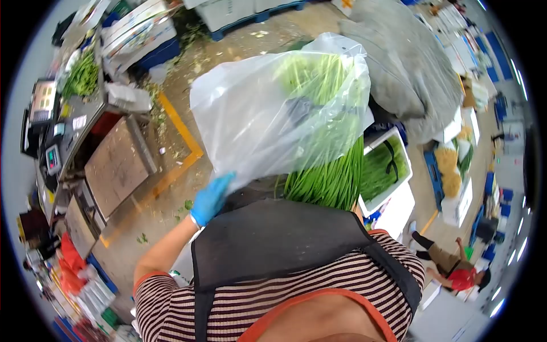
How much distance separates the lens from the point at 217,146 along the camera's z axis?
0.427 metres

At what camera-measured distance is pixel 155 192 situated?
135.2 cm

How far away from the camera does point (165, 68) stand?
49.42 inches

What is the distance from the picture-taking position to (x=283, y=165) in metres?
0.373

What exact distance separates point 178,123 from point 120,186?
77.3cm

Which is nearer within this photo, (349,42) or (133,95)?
(349,42)

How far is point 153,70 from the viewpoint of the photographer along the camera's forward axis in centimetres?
119.4

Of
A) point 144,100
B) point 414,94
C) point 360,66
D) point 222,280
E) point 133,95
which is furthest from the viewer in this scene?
point 144,100

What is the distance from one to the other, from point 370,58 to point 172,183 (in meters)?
1.657

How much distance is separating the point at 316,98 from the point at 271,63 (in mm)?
118

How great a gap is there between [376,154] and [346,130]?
100.3 centimetres

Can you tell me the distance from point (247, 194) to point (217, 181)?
0.368 feet

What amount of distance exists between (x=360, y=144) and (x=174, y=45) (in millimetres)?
1834

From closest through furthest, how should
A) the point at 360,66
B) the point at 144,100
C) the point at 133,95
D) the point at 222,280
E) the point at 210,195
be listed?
the point at 222,280, the point at 360,66, the point at 210,195, the point at 133,95, the point at 144,100

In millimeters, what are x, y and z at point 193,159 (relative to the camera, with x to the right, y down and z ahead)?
(-650, -85, 1383)

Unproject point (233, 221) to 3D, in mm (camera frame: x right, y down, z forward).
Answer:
(-67, 95, 306)

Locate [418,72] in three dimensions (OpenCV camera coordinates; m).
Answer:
(0.788, -0.511, 0.565)

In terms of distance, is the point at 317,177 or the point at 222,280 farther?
the point at 317,177

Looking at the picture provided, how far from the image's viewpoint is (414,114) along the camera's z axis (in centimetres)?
58.7

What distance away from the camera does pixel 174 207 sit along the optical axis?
1393mm

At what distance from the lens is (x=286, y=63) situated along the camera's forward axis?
0.308 metres

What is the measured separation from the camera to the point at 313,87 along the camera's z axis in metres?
0.324
